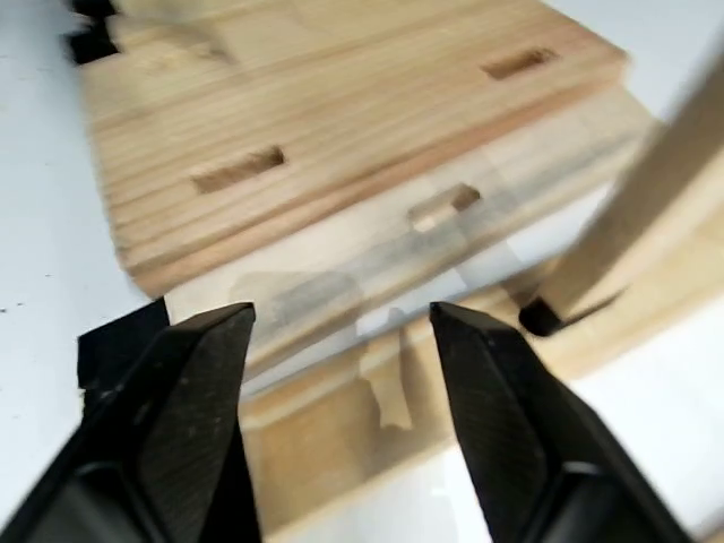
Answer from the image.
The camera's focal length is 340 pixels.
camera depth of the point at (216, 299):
12.0 cm
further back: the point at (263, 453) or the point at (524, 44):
the point at (524, 44)
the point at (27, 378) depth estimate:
12.2 cm
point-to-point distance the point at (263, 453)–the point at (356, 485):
2.9 cm
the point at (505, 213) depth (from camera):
12.9 cm
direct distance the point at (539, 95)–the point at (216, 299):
15.9 cm
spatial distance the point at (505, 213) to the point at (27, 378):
18.4 cm
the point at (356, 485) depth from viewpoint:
9.7 cm
